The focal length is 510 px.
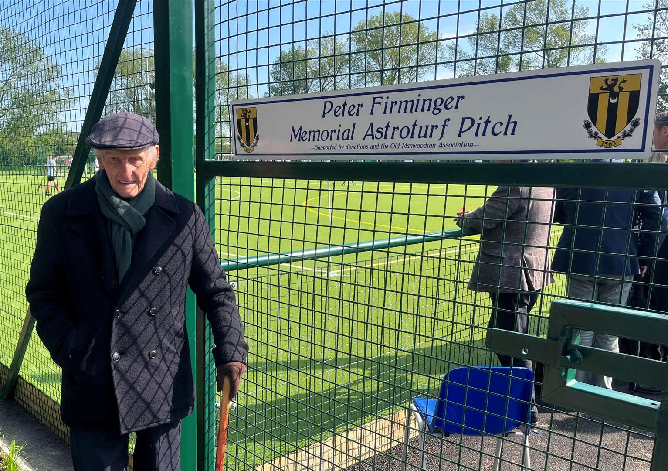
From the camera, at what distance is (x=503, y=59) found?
5.31 feet

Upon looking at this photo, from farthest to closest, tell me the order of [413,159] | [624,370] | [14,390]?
[14,390] → [413,159] → [624,370]

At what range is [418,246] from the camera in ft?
28.5

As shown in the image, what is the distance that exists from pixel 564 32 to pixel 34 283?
7.01ft

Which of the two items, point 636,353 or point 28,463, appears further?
point 636,353

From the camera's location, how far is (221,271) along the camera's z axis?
237 cm

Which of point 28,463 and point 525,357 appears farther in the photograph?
point 28,463

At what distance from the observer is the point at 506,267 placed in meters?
1.66

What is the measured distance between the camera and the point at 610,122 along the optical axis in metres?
1.40

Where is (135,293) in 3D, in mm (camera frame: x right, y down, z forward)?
(-807, 236, 2092)

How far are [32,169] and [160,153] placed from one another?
195 centimetres

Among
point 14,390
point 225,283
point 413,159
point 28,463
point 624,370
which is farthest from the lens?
point 14,390

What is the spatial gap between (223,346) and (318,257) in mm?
649

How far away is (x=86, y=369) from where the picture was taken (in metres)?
2.05

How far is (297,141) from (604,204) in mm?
1229

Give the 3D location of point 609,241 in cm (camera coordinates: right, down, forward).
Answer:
(146, 3, 272)

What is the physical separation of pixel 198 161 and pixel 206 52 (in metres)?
0.54

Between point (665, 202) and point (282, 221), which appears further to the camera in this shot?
point (282, 221)

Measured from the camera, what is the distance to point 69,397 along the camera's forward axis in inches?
83.7

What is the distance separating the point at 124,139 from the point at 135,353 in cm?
87

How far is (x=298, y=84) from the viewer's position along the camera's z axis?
2.21 meters

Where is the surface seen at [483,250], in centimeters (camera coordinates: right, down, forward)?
(68, 7, 235)

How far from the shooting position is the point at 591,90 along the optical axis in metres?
1.42
